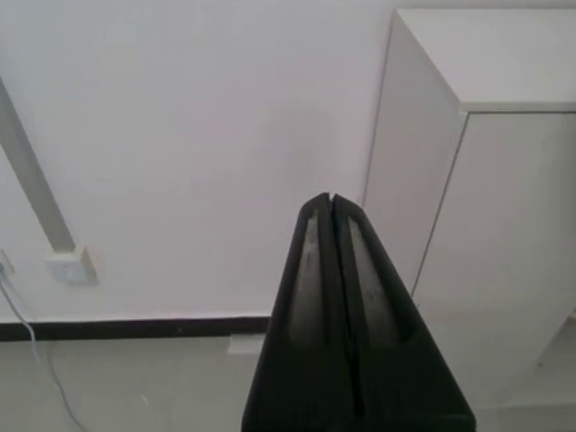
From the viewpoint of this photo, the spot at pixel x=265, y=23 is 63.9 centimetres away.
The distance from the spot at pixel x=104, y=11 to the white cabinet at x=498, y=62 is 51.3 centimetres.
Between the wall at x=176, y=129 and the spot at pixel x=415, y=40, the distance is 40.3 centimetres.
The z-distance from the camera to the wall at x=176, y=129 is 74.2 centimetres.
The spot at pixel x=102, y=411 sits 99.7 centimetres from the camera.
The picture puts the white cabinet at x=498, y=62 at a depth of 46.5 centimetres.
